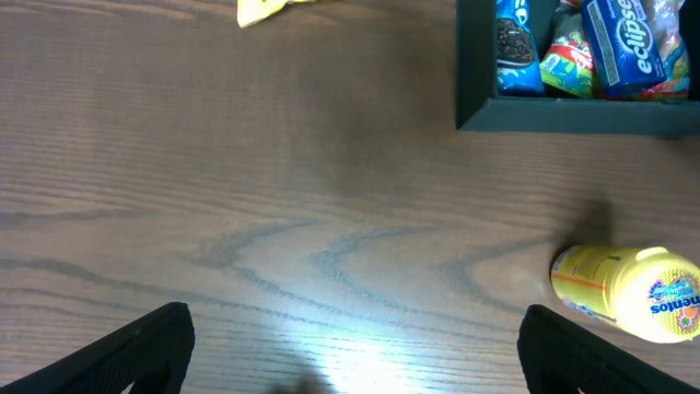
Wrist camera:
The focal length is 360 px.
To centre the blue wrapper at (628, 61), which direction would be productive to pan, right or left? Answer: Right
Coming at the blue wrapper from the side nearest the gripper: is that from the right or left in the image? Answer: Left
